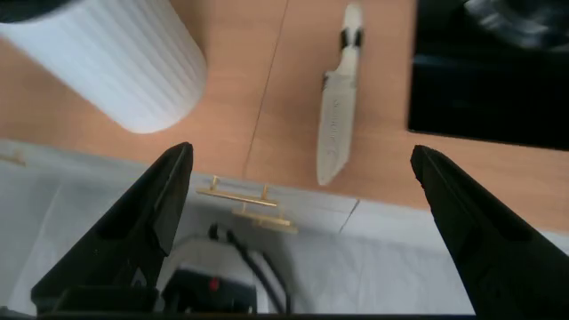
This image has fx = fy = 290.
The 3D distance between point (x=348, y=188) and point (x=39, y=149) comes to 49 centimeters.
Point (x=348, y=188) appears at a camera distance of 37 centimeters.
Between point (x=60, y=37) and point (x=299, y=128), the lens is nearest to point (x=60, y=37).
